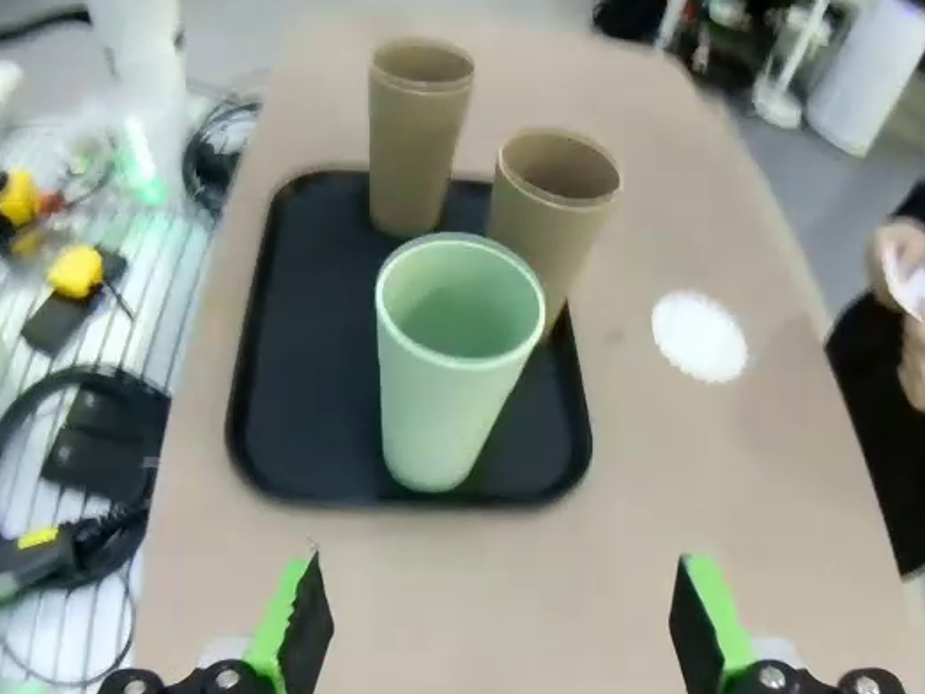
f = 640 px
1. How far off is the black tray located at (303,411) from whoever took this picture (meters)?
0.45 meters
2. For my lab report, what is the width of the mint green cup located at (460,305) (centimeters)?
8 centimeters
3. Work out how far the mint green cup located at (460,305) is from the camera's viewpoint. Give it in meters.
0.38 meters
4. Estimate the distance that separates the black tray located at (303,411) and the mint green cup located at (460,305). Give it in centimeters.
15 centimeters
